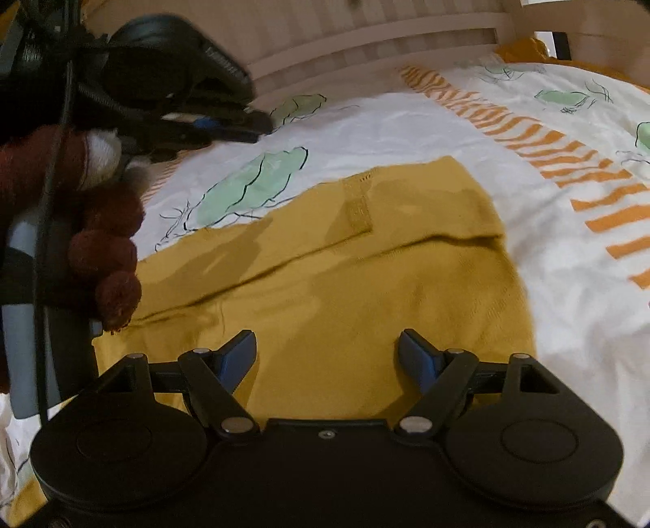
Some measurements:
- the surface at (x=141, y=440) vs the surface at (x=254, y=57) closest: The surface at (x=141, y=440).
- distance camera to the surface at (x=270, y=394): 14.9 centimeters.
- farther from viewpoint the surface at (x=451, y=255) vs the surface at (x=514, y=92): The surface at (x=514, y=92).
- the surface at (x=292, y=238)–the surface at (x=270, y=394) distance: 14.3 centimeters.
